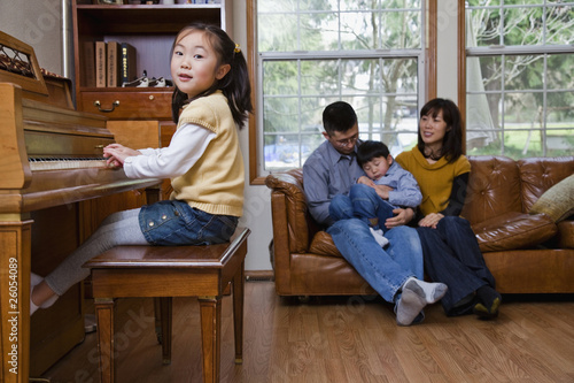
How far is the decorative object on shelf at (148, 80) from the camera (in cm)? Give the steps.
Opposite edges: (122, 82), (173, 82)
Actual size ≈ 31.9 cm
Size in pixels = 173 - 122 = 51 px
Focal length ≈ 560 px
Distance from the camera = focal length × actual size / size in pixels = 560 × 31.9 / 51 = 350.3 cm
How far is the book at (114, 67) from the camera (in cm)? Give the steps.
Opposite edges: (113, 41), (113, 87)
Actual size ≈ 29.5 cm
Size in pixels = 87 - 41 = 46 px
Distance from the camera = focal length × actual size / size in pixels = 560 × 29.5 / 46 = 359.1 cm
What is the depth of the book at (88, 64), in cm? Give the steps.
Opposite edges: (87, 41), (88, 87)
Actual size ≈ 29.2 cm
Size in pixels = √((88 - 87)² + (87 - 41)²) = 46 px
Distance from the camera = focal length × actual size / size in pixels = 560 × 29.2 / 46 = 355.5 cm
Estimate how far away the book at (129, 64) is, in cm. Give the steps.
Opposite edges: (123, 42), (124, 86)
Actual size ≈ 28.3 cm
Size in pixels = √((124 - 123)² + (86 - 42)²) = 44 px
Distance from the camera = focal length × actual size / size in pixels = 560 × 28.3 / 44 = 360.2 cm
